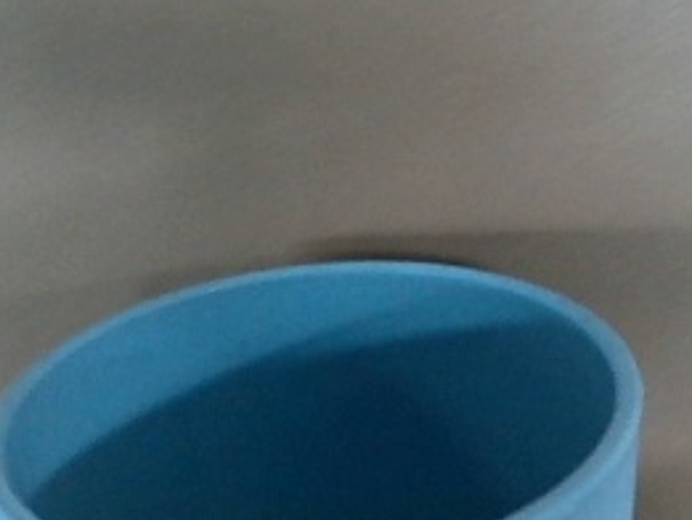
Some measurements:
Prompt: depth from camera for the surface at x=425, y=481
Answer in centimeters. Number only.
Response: 16.0

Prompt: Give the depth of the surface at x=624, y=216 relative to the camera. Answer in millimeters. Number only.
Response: 160

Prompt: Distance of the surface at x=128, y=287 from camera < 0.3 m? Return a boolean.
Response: true

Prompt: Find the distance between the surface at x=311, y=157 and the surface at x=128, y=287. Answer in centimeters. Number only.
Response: 3.8

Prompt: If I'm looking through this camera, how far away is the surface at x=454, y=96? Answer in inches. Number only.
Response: 6.2

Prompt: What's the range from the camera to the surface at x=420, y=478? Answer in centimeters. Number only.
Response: 16.0

